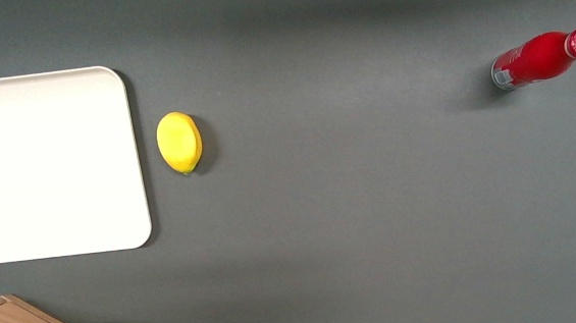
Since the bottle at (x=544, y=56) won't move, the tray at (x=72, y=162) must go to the right in the image to meet it.
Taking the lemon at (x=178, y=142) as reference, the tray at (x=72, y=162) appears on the left side in the photo.
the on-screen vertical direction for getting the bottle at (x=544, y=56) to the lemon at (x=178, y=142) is down
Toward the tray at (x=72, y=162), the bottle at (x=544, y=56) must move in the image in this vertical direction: down.
